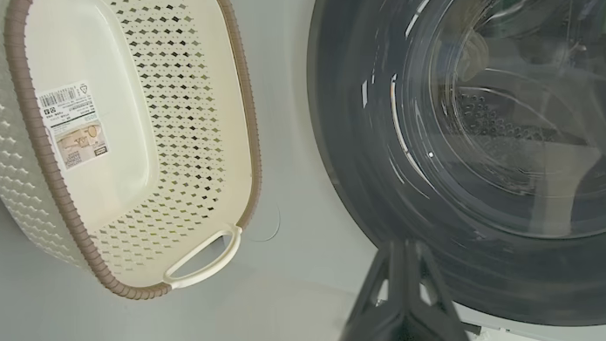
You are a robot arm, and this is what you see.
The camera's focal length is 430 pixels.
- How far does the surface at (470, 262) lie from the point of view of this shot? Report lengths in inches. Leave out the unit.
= 17.7
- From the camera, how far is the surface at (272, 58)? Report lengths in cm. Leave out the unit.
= 49.2
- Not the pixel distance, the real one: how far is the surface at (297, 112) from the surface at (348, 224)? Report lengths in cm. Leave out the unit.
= 14.8
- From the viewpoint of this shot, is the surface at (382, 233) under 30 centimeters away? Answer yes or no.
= no
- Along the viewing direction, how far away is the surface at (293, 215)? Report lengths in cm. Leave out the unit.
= 55.9
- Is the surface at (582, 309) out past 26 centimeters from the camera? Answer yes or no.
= yes
